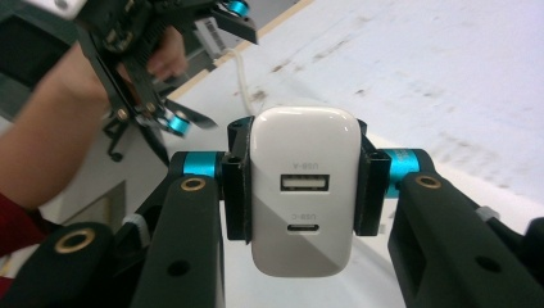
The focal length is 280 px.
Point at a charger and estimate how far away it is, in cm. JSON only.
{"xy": [303, 189], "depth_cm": 9.1}
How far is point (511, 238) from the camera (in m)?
0.07
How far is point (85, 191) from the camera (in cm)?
178.1
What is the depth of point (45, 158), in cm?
31.6
